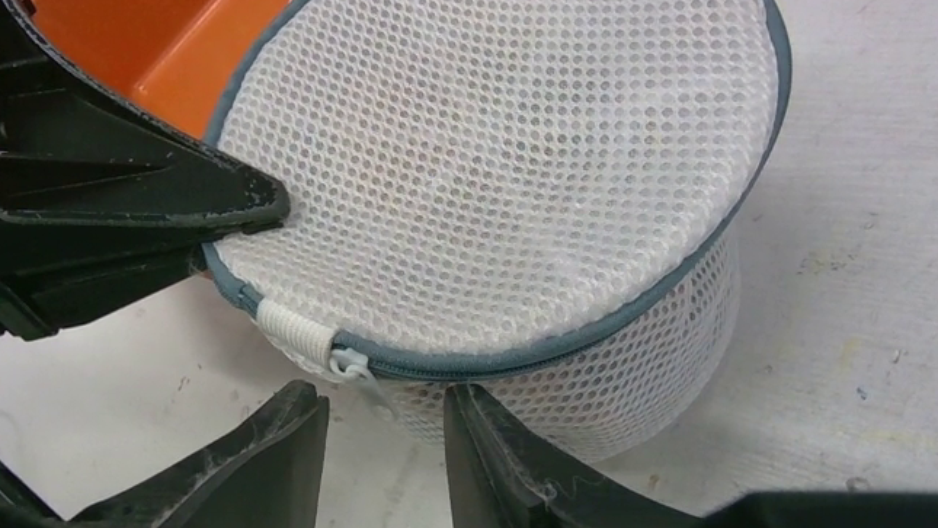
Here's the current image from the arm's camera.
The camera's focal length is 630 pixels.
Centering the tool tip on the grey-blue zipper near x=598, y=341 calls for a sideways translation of 4.8 cm right.
